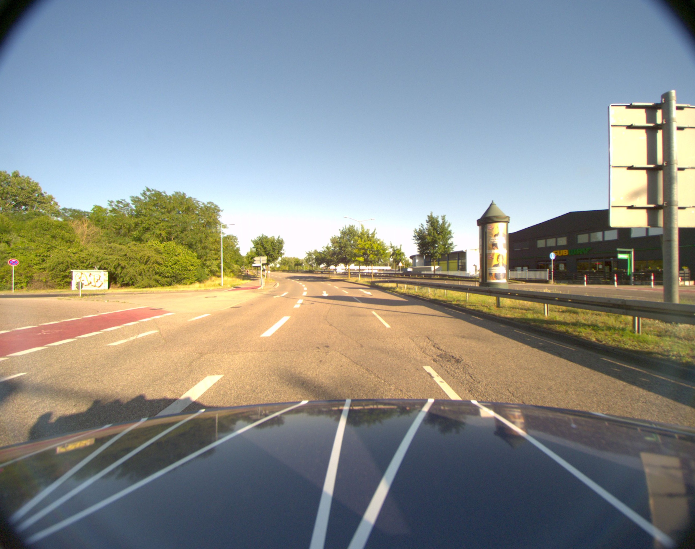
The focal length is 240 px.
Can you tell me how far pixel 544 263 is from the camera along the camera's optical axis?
3234 centimetres

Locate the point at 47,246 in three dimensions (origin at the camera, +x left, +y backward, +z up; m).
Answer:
(33.51, -27.09, 3.40)

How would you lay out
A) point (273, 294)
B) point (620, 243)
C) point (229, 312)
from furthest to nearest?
1. point (620, 243)
2. point (273, 294)
3. point (229, 312)

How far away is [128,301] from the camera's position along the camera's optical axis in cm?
1568

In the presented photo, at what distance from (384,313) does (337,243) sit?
33.1m

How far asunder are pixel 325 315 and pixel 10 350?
826 cm

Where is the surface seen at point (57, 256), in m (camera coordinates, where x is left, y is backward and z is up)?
(29.90, -25.01, 2.14)

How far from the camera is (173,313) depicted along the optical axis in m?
11.2

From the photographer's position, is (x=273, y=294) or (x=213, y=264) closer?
(x=273, y=294)

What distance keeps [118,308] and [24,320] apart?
333 cm

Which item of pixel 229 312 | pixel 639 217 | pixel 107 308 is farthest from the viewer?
pixel 107 308

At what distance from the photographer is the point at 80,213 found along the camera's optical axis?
53.5 meters

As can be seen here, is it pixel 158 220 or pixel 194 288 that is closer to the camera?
pixel 194 288

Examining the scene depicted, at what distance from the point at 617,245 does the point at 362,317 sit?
32443mm

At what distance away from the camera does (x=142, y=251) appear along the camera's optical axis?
28.5 meters

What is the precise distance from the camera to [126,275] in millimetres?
27033

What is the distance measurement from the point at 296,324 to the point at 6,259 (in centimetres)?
3758

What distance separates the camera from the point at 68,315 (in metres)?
10.7

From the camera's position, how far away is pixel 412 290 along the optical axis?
1858 cm

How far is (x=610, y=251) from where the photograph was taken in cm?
2593

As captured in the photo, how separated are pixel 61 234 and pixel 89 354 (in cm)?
3766

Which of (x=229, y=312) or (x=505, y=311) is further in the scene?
(x=229, y=312)

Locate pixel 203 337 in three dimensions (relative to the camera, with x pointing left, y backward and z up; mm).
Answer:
(4051, -6823, -1685)
